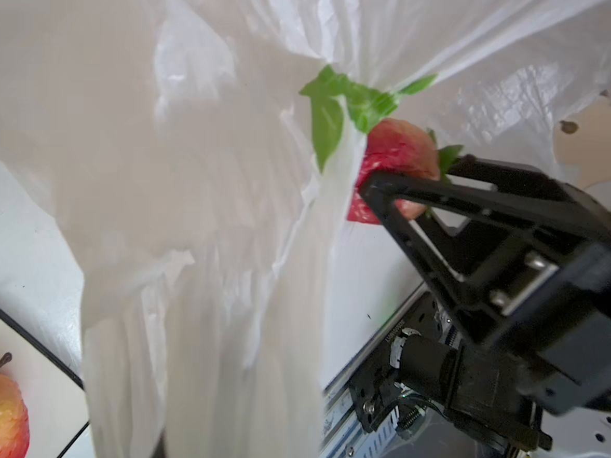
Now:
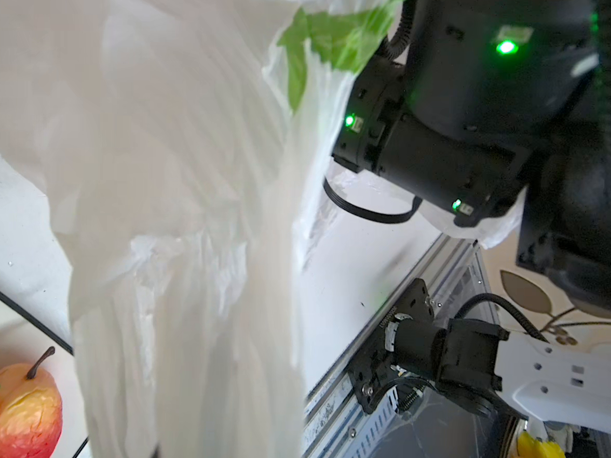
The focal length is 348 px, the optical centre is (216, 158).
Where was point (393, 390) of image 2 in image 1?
[395, 409]
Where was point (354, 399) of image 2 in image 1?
[354, 416]
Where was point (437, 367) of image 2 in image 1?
[447, 391]
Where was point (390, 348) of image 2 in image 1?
[395, 364]
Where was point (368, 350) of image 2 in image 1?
[371, 366]
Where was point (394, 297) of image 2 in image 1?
[402, 310]
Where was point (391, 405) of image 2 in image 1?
[392, 423]
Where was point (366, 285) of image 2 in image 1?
[374, 296]
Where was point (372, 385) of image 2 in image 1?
[374, 403]
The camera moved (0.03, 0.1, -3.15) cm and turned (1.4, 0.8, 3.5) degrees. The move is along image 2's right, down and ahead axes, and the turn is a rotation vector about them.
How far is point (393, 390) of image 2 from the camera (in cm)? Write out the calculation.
In image 1: (395, 409)
Lens distortion: small, but non-square pixels can throw off triangulation
Depth ≈ 48.3 cm
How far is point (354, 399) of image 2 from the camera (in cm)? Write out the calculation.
In image 1: (354, 416)
Lens distortion: small, but non-square pixels can throw off triangulation
Depth ≈ 44.0 cm
